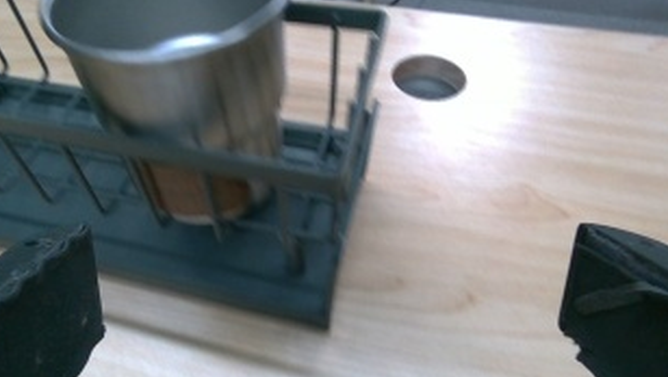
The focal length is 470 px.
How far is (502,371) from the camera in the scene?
0.204 m

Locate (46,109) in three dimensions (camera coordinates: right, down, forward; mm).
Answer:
(-158, -44, 246)

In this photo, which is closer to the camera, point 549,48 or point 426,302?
point 426,302

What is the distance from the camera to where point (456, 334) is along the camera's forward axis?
214mm

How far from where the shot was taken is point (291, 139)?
237mm

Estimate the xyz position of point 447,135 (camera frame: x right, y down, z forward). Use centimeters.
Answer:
(6.8, -3.2, 29.5)

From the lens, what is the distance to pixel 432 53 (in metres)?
0.348

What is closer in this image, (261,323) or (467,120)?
(261,323)

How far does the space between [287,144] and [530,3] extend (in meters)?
1.668

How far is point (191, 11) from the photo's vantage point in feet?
0.609

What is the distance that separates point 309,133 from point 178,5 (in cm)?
8.4

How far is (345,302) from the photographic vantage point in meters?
0.222

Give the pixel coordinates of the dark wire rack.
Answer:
(100, 144)

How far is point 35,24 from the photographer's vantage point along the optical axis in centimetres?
36.5

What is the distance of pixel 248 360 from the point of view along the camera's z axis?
0.661ft

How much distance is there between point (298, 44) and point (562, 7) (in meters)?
1.572

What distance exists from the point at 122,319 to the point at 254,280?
0.218 ft

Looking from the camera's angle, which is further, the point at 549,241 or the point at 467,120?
the point at 467,120
